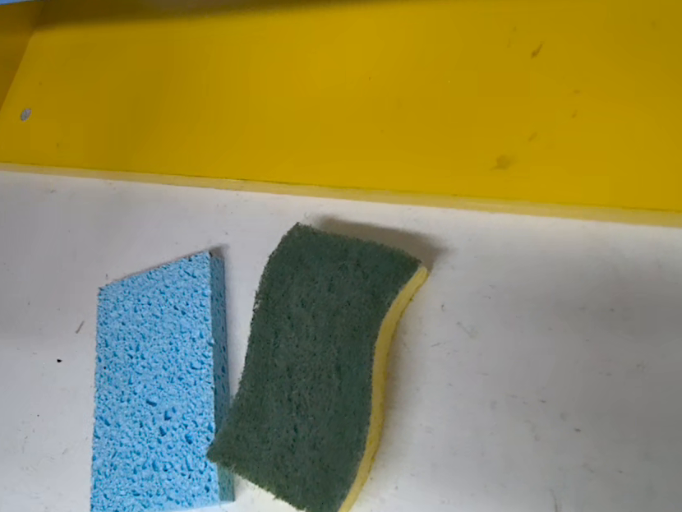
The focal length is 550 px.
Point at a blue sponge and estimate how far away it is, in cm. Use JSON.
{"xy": [162, 390], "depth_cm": 27.7}
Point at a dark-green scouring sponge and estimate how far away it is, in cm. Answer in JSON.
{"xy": [299, 431], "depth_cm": 23.3}
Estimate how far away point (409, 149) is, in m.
0.26
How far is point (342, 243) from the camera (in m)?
0.25
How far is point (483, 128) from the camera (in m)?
0.25
